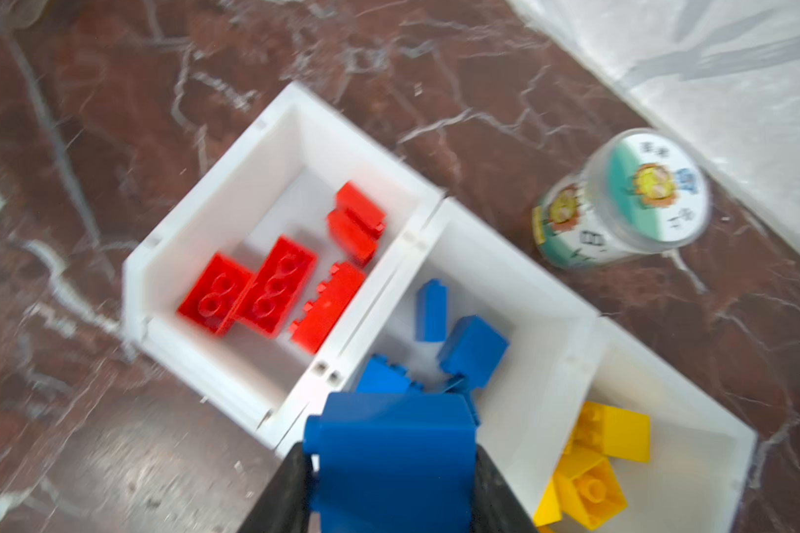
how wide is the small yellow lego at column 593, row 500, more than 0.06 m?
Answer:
No
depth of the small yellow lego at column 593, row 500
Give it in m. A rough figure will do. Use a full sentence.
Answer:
The estimated depth of the small yellow lego at column 593, row 500 from the camera is 0.22 m.
